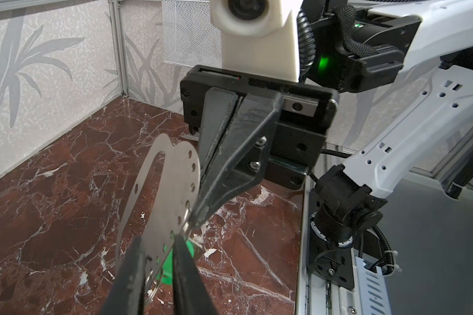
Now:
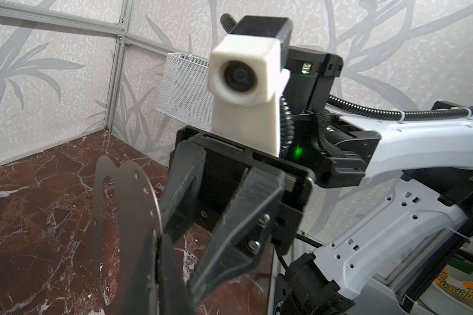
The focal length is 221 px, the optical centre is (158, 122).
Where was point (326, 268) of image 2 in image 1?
[357, 174]
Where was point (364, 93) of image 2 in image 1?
out of view
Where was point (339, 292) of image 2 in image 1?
[371, 193]
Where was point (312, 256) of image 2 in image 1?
[341, 166]
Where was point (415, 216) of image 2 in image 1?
[455, 105]
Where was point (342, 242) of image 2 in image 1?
[373, 147]
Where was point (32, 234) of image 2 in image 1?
[80, 200]
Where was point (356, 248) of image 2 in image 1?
[388, 150]
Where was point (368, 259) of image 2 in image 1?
[402, 158]
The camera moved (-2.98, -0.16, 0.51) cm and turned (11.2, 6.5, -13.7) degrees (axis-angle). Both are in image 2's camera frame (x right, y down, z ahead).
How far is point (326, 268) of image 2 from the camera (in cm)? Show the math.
Same point in image 1: (357, 174)
Lens distortion: small, but non-square pixels can throw off triangulation
Depth by eye ≈ 36.7 cm
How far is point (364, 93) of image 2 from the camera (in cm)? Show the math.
Same point in image 1: out of view, so can't triangulate
Depth by eye ≈ 54.9 cm
